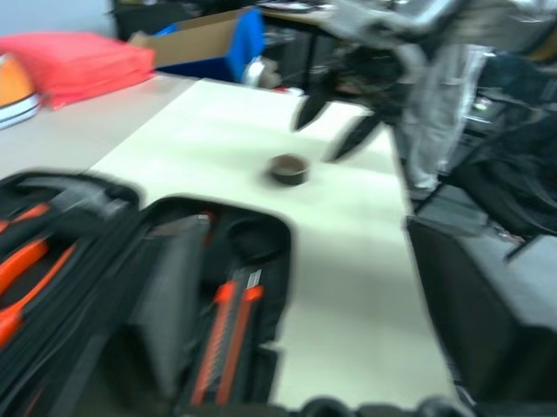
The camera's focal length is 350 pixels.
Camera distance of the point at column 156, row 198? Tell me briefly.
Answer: 35.4cm from the camera.
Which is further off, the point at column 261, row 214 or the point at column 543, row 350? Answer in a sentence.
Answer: The point at column 261, row 214, it's more distant.
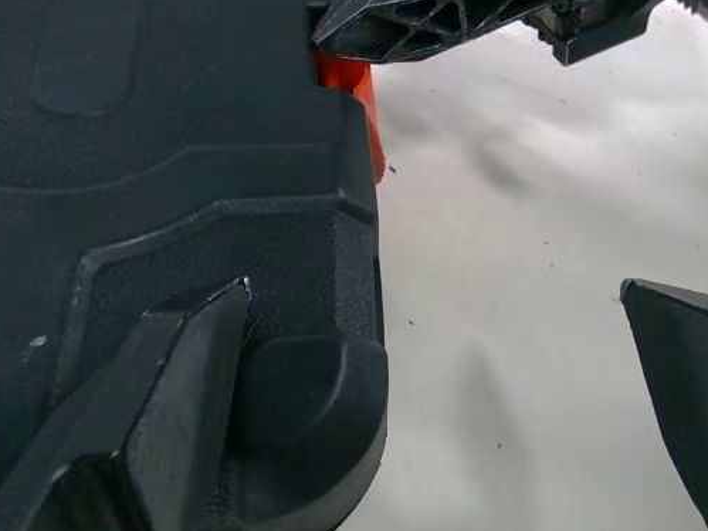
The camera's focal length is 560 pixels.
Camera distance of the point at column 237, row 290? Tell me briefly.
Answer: 9.9cm from the camera.
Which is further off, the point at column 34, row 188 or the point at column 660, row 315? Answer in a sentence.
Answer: The point at column 34, row 188, it's more distant.
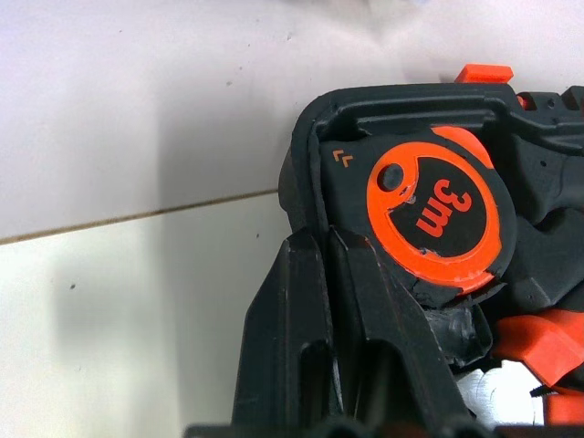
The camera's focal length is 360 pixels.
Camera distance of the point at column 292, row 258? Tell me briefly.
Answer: 7.6cm from the camera.
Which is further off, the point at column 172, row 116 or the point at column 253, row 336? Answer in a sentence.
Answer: The point at column 172, row 116, it's more distant.
